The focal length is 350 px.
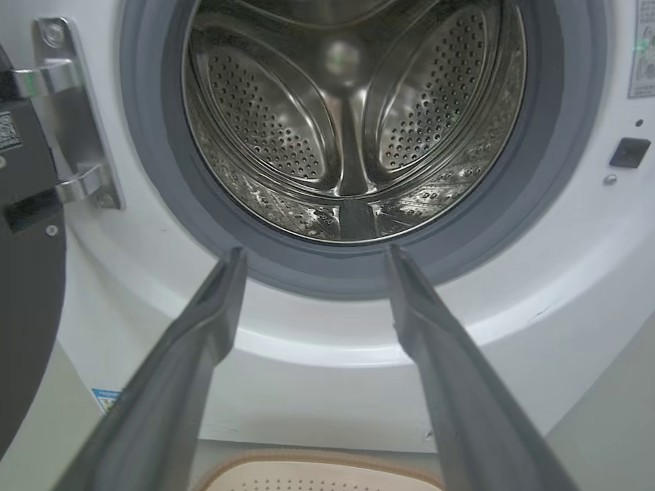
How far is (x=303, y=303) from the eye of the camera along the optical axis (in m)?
0.362

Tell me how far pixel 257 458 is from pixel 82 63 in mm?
401

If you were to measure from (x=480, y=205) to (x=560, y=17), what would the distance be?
0.520 ft

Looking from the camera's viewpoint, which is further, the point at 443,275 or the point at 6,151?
the point at 443,275

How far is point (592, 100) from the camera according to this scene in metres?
0.234

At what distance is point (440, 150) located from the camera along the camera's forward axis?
0.652 metres

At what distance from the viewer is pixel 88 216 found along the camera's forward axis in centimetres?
29.3

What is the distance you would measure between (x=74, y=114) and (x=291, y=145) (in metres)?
0.437

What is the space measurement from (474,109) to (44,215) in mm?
635

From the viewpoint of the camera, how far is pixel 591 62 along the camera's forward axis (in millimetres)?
220

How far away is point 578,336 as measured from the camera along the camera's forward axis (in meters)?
0.348

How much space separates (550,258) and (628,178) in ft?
0.288

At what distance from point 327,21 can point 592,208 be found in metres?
0.453

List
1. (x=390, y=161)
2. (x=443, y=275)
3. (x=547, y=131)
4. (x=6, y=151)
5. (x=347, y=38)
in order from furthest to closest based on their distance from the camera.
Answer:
(x=390, y=161), (x=347, y=38), (x=443, y=275), (x=547, y=131), (x=6, y=151)

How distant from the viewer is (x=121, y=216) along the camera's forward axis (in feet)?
0.995

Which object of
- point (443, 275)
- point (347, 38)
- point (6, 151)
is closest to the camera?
point (6, 151)

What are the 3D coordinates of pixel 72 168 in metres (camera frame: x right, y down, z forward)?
(-0.203, -0.061, 0.268)

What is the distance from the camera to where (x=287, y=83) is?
0.579m

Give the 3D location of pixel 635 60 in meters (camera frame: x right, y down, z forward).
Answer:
(0.203, -0.122, 0.220)

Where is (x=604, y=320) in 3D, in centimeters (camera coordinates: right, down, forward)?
(26.7, 7.3, 33.5)

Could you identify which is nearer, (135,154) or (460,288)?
(135,154)

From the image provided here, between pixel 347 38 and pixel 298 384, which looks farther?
pixel 347 38

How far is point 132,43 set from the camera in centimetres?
22.2
